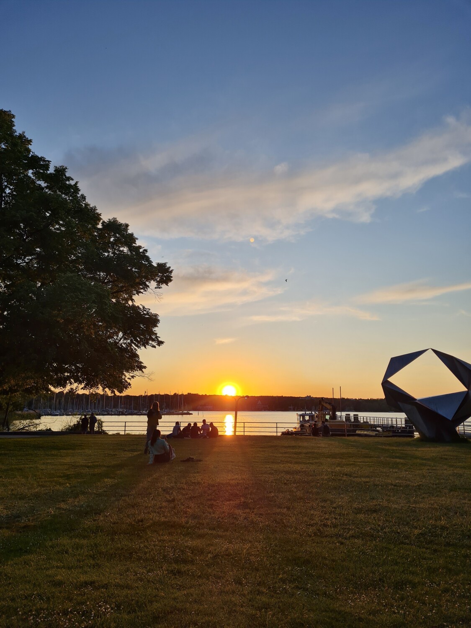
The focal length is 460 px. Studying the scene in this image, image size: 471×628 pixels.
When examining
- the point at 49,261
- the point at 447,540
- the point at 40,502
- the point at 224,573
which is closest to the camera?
the point at 224,573

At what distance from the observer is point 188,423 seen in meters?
30.2

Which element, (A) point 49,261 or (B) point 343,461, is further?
(A) point 49,261

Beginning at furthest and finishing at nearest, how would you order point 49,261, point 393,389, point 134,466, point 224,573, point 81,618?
point 393,389 → point 49,261 → point 134,466 → point 224,573 → point 81,618

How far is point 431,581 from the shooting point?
5.64m

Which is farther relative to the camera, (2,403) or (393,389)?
(2,403)

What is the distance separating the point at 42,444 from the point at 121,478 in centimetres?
1189

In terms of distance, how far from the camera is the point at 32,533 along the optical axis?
7.41 m

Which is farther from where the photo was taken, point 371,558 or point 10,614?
point 371,558

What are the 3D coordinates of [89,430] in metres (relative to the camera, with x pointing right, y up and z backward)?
(-11.12, -8.90, -34.88)

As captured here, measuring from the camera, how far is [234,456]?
18.0 metres

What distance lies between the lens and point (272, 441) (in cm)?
2666

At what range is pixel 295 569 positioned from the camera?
5.94 metres

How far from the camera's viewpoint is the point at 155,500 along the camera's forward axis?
9.57 meters

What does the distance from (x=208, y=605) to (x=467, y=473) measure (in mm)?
11771

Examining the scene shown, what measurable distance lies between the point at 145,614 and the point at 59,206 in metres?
19.8

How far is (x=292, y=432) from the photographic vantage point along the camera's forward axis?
48125 mm

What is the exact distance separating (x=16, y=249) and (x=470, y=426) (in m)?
30.2

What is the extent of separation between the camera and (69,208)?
2211 cm

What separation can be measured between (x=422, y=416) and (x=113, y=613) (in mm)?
28976

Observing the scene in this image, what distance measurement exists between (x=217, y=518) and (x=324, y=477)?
5.34 meters

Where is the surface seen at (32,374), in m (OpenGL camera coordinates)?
(-9.39, -2.78, -21.16)

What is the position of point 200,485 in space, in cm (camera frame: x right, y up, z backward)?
(-86, -424, -1129)
